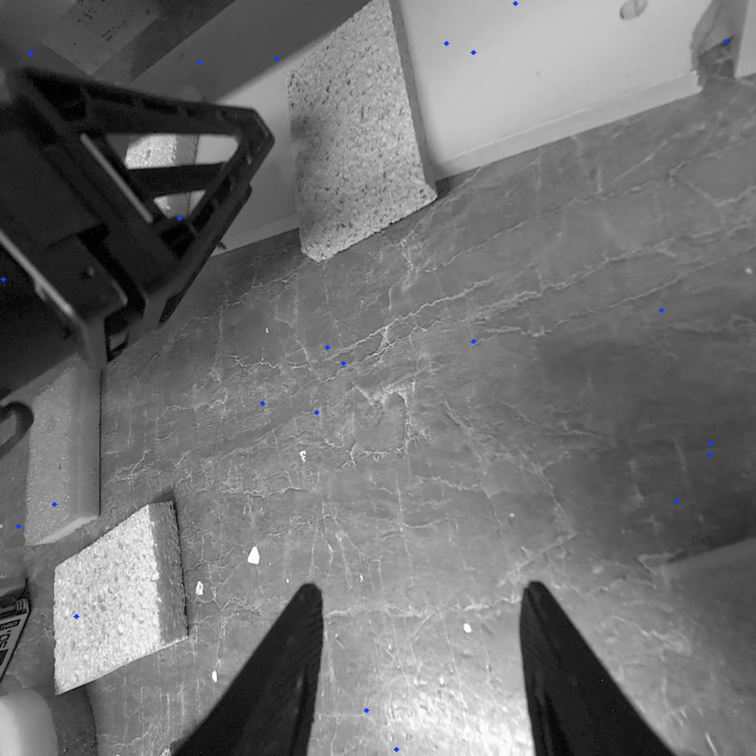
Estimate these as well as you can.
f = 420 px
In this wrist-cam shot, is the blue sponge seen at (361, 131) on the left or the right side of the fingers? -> Left, that's it.
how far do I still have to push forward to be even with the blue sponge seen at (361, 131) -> About 7.1 inches, forward only.
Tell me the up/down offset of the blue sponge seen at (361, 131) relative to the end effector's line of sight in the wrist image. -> Target offset 3.7 inches up.
